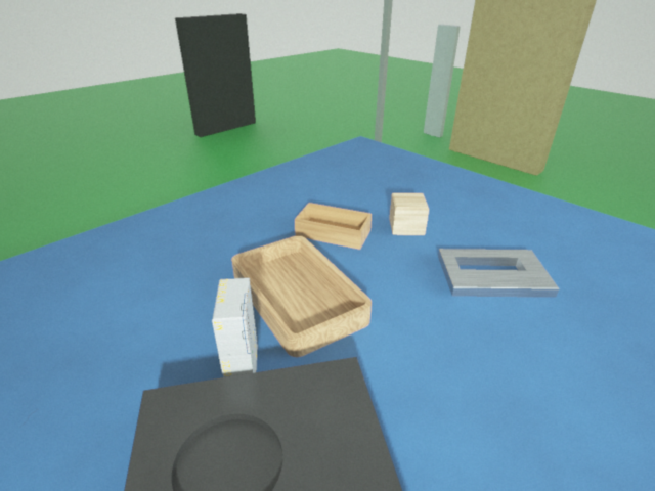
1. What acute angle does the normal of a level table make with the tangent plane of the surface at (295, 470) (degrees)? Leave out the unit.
90
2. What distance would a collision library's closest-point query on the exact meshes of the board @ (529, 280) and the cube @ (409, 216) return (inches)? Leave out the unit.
1.5
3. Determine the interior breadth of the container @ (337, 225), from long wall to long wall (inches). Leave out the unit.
1.3
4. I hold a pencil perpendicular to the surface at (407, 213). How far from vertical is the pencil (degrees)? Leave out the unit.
88
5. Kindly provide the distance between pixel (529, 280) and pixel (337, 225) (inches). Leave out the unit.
7.6
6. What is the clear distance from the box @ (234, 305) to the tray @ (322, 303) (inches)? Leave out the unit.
0.6
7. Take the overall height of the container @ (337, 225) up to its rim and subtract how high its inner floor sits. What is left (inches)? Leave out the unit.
0.7
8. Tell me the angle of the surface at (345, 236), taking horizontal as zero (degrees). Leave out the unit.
90
